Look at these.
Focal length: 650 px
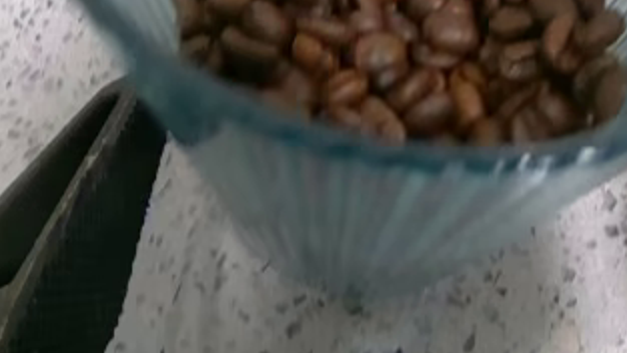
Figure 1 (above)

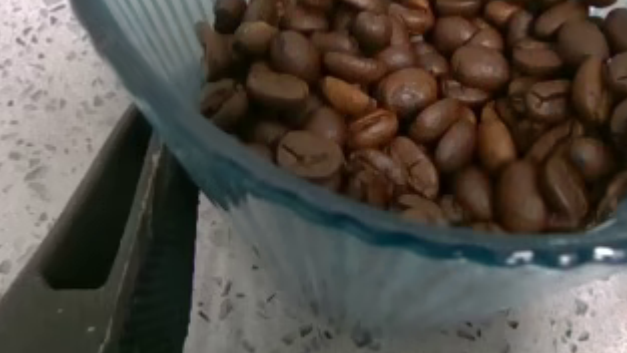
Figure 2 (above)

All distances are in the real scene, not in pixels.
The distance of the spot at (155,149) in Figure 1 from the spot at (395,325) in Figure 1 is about 7 cm.
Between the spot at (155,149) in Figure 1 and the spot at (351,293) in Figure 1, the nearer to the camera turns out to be the spot at (155,149) in Figure 1.
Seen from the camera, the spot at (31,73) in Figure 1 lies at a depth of 17 cm.
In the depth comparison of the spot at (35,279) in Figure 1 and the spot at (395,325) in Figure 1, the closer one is the spot at (35,279) in Figure 1.
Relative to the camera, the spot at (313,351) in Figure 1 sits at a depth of 15 cm.
